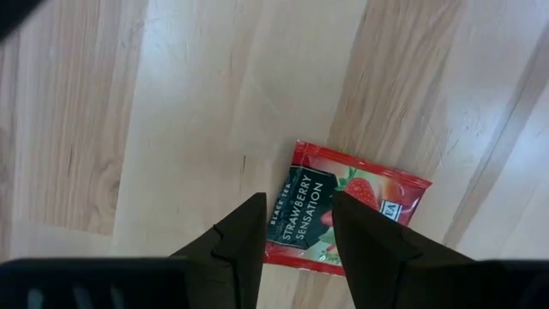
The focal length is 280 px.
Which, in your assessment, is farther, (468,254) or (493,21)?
(468,254)

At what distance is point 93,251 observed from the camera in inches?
5.40

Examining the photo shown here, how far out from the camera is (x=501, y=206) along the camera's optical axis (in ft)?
0.53

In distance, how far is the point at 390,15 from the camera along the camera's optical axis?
0.403 ft

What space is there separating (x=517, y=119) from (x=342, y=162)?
9.8 centimetres

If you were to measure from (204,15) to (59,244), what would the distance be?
0.13 metres

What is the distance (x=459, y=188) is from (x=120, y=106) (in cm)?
17.7

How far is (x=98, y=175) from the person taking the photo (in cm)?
12.7

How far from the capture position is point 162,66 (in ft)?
0.38

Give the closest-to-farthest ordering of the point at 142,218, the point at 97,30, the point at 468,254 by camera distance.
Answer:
the point at 97,30, the point at 142,218, the point at 468,254

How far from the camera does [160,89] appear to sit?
4.71 inches

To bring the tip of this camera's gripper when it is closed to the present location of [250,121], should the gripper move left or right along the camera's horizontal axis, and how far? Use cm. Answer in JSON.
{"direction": "left", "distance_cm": 2.2}

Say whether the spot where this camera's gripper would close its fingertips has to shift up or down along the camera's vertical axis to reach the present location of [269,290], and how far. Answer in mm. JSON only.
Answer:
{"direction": "down", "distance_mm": 57}

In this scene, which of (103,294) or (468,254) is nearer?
(103,294)

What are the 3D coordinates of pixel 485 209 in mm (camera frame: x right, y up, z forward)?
(122, -31, 160)

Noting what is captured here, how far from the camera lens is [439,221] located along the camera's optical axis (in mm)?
159

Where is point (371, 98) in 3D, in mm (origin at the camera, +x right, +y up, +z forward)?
(45, 28, 132)

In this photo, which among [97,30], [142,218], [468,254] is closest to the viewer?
[97,30]

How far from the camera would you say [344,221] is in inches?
3.53

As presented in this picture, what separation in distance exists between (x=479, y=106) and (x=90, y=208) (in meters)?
0.20

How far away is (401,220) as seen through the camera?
14.9 centimetres

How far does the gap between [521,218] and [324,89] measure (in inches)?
5.81

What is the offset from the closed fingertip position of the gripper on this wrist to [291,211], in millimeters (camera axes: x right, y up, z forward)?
(-3, -8, 30)

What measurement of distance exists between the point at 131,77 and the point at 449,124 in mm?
153

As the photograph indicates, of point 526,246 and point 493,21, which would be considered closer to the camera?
point 493,21

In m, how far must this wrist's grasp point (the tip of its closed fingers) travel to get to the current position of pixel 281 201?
0.03

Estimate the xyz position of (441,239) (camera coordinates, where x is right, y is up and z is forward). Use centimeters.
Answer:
(9.7, -4.9, 16.2)
